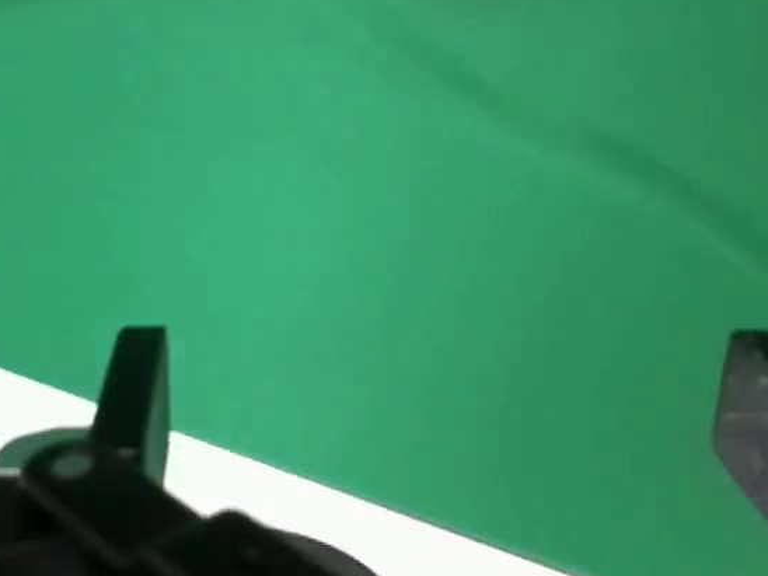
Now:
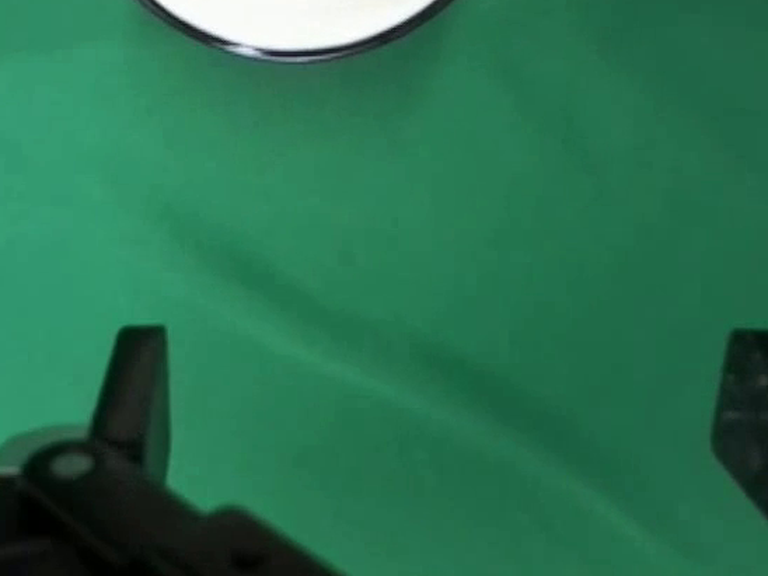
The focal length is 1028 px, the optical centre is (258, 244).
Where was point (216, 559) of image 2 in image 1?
on the gripper
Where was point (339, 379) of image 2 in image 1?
[525, 163]
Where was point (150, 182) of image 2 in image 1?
[394, 21]
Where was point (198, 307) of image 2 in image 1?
[423, 116]
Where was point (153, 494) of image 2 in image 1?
on the gripper
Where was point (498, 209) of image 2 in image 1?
[641, 30]
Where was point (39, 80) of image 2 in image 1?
out of view
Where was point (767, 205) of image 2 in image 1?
out of view
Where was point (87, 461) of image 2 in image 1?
on the gripper
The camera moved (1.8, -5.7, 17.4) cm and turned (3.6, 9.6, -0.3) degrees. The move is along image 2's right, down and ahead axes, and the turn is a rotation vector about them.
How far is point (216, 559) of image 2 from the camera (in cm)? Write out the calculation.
Match in image 1: it moves with the camera, so can't triangulate
Depth by eye ≈ 9.1 cm
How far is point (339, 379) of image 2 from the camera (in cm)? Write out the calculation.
Match in image 1: (525, 163)
Lens distortion: small
Corrected for the turn = (525, 163) rotated by (-3.6, -9.6, 0.3) degrees = (347, 230)
Parallax in y = 230 - 379 = -149 px
Pixels from centre = 230 - 244 = -14 px
Depth = (focal length × move down - pixels from centre × move ahead) / parallax = (1028 × (-5.7) - (-14) × 17.4) / (-149) = (-5859.6 - (-243.6)) / (-149) = -5616 / (-149) = 37.7 cm
